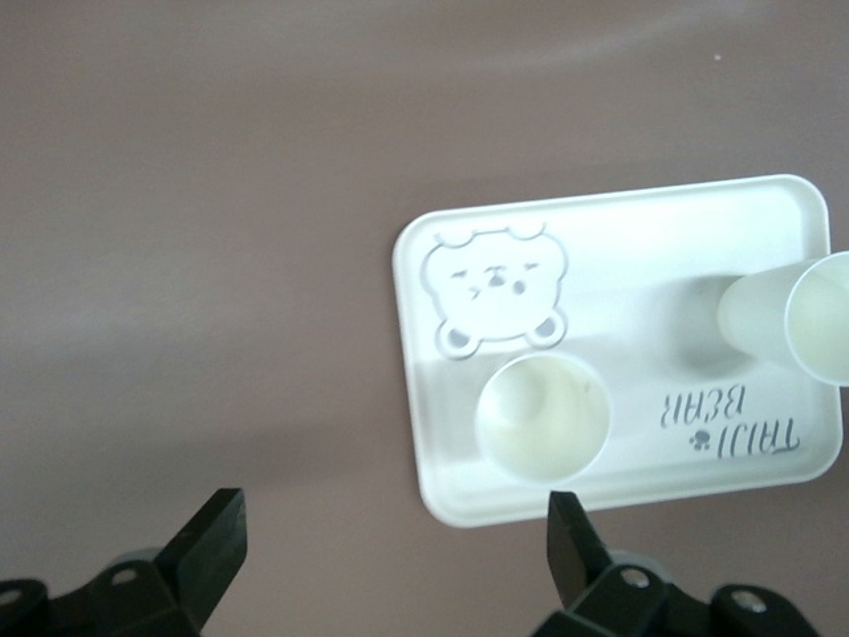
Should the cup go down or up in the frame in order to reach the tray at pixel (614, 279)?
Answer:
Up
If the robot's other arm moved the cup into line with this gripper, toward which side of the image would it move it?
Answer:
Left
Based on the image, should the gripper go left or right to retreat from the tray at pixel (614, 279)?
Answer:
Left
